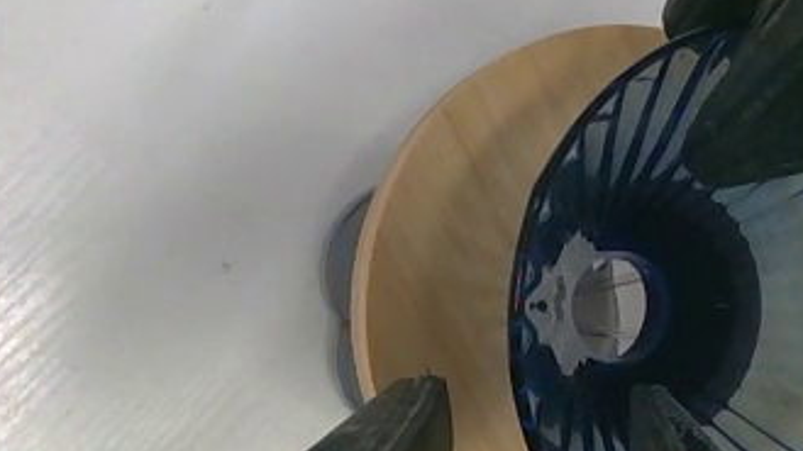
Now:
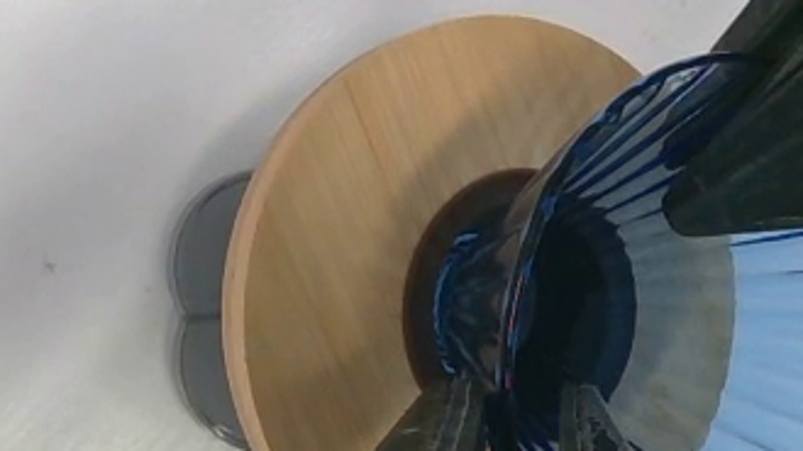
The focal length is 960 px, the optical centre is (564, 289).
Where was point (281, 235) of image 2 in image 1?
[395, 252]
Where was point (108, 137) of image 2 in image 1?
[269, 149]
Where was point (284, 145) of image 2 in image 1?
[395, 169]
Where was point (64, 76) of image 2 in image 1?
[229, 97]
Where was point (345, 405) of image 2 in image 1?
[459, 405]
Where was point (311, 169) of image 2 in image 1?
[421, 190]
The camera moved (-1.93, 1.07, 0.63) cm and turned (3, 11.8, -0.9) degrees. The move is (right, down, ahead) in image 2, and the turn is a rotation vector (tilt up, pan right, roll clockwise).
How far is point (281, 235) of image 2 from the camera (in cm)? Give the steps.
Same point in image 1: (395, 252)
Lens distortion: small
Without the rotation = (395, 252) rotated by (-3, -11.8, 0.9) degrees = (181, 297)
Parallax in x = 181 - 281 = -100 px
Pixels from centre = 181 - 564 = -383 px
Depth = (focal length * move right - pixels from centre * move ahead) / parallax = (960 * (-1.93) - (-383) * 0.63) / (-100) = (-1852.8 - (-241.29)) / (-100) = -1611.51 / (-100) = 16.1 cm
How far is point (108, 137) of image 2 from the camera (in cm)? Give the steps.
Same point in image 1: (269, 149)
Lens distortion: small
Without the rotation = (269, 149) rotated by (-3, -11.8, 0.9) degrees = (40, 183)
Parallax in x = 40 - 108 = -68 px
Pixels from centre = 40 - 564 = -524 px
Depth = (focal length * move right - pixels from centre * move ahead) / parallax = (960 * (-1.93) - (-524) * 0.63) / (-68) = (-1852.8 - (-330.12)) / (-68) = -1522.68 / (-68) = 22.4 cm
